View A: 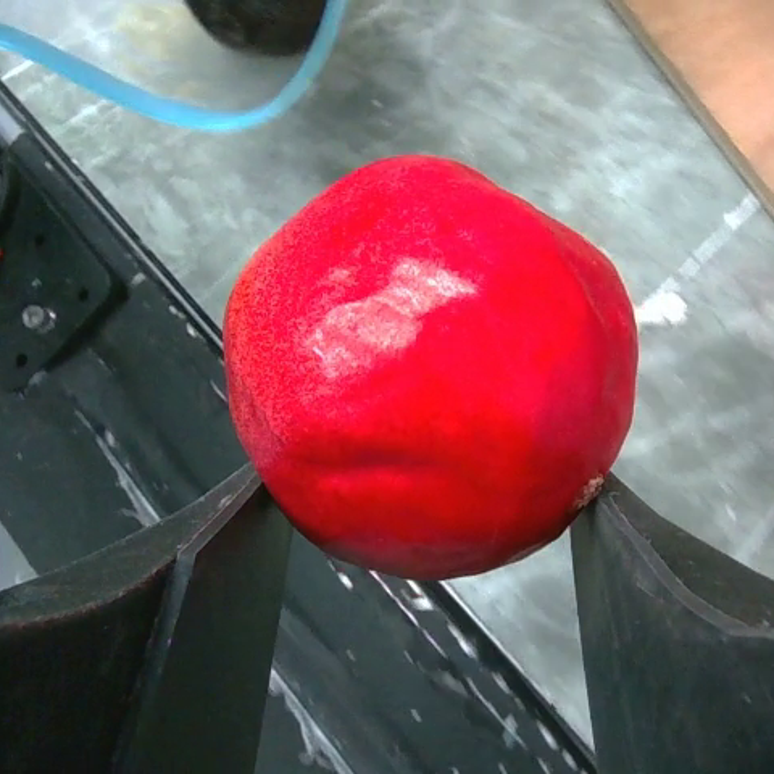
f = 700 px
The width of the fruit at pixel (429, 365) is 0.069 m.
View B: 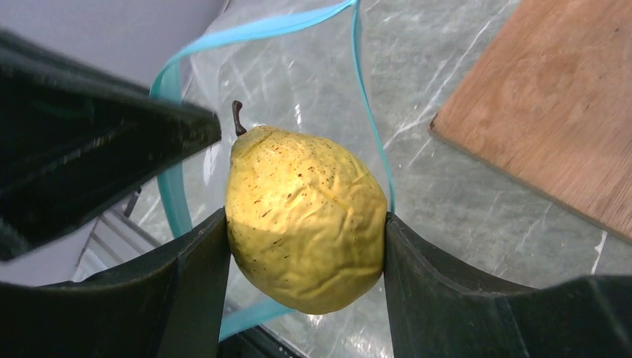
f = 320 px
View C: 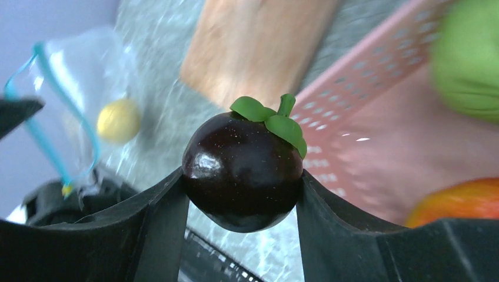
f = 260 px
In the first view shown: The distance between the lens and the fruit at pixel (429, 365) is 0.100 m.
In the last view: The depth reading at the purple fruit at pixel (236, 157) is 0.112 m.
